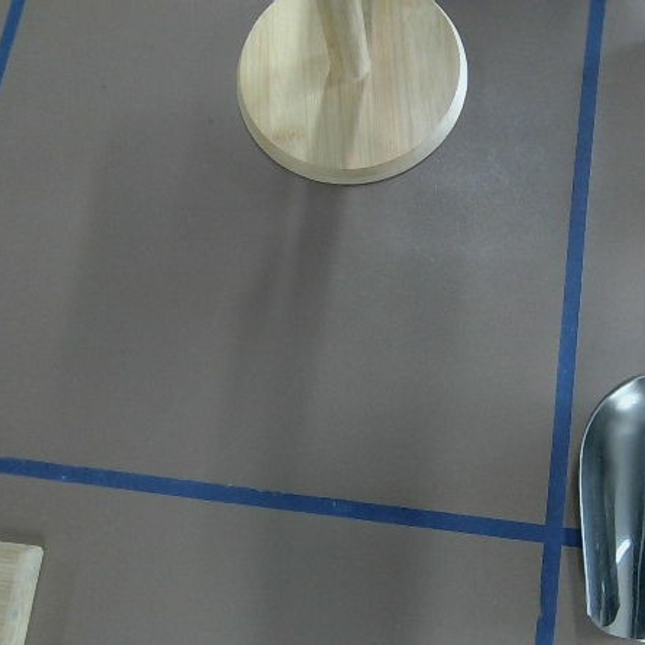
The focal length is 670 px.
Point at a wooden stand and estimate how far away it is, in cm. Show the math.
Location: (353, 86)
Opposite edges: (239, 91), (464, 91)
Span in pixels = 464 − 239 = 225 px
Physical span ≈ 14.6 cm
Depth = focal length × physical span / span in pixels = 670 × 14.6 / 225 = 43.5 cm
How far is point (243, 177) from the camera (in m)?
0.43
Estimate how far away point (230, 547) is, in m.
0.39
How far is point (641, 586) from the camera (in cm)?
35.3
